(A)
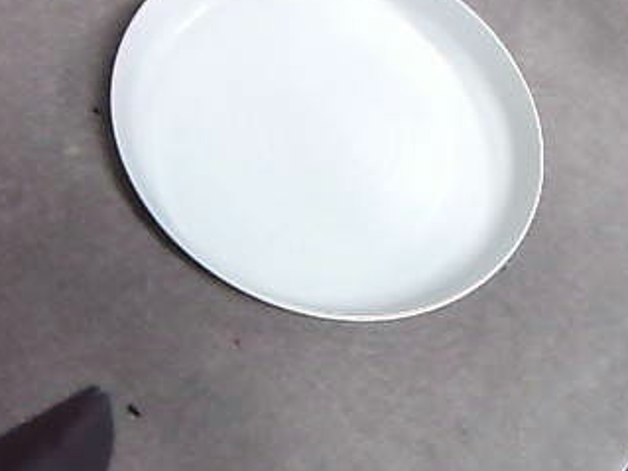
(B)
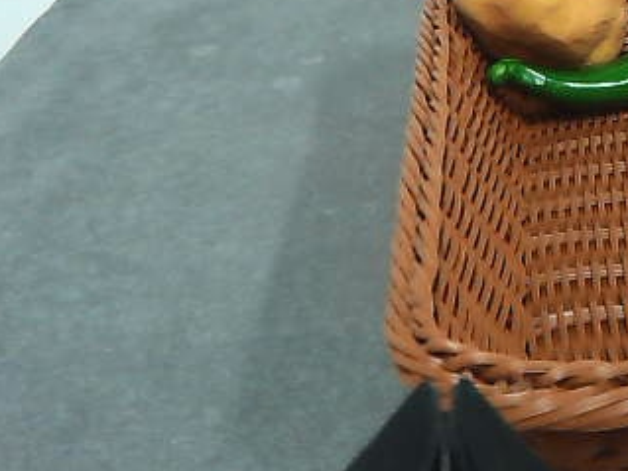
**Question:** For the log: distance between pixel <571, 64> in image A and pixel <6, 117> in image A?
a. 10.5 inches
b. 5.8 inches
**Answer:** a.

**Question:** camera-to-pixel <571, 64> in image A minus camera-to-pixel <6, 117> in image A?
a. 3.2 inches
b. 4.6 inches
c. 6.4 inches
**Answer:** a.

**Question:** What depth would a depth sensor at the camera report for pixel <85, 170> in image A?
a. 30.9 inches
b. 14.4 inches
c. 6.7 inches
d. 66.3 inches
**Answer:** b.

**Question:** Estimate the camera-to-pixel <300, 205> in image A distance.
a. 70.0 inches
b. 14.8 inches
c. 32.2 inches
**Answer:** b.

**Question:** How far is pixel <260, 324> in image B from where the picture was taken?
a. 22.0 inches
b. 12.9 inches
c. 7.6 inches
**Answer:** b.

